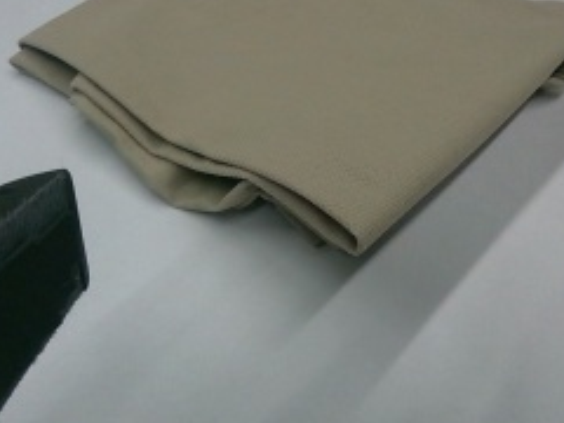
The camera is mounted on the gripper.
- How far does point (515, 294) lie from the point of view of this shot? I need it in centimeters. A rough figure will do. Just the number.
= 15
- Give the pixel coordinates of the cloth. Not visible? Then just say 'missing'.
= (318, 88)
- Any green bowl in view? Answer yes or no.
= No.
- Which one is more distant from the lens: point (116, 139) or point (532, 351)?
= point (116, 139)
